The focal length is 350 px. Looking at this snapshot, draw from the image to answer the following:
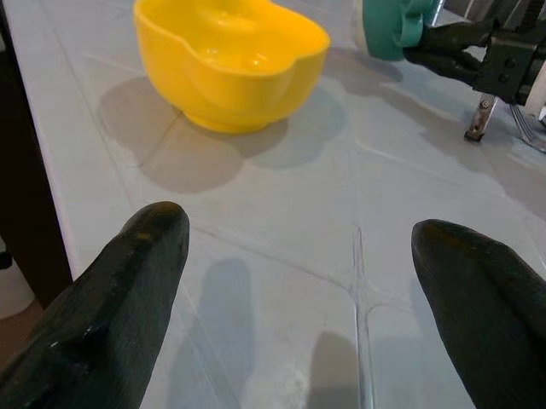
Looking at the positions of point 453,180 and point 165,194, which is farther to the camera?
point 453,180

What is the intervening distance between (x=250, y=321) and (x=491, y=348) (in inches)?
3.17

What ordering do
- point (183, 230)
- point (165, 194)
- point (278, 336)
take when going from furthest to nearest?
point (165, 194)
point (278, 336)
point (183, 230)

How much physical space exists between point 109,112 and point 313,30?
13.7cm

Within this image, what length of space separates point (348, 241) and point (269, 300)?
0.05 meters

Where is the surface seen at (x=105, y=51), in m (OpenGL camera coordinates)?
(-0.129, 0.115, -0.257)

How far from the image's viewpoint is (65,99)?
0.20 m

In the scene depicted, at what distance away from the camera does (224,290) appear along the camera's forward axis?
0.439 ft

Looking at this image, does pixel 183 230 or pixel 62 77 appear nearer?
pixel 183 230

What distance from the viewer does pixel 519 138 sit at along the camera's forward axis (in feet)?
0.94

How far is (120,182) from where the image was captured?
0.16 metres

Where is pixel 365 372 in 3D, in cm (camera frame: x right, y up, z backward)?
(3.1, -6.0, -12.2)

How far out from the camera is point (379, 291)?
148mm

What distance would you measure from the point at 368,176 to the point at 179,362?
14.6 centimetres

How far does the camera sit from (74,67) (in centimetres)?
23.2

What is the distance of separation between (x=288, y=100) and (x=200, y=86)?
5.0cm

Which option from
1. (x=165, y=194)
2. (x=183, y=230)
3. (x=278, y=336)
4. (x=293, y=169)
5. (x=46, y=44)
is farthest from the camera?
(x=46, y=44)

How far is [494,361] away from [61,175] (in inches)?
7.05

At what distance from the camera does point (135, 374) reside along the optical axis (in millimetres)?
65

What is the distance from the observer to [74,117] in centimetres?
19.4

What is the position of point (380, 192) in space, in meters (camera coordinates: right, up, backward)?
(0.060, 0.006, -0.199)

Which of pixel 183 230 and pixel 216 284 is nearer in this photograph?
pixel 183 230

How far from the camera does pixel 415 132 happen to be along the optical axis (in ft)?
0.85
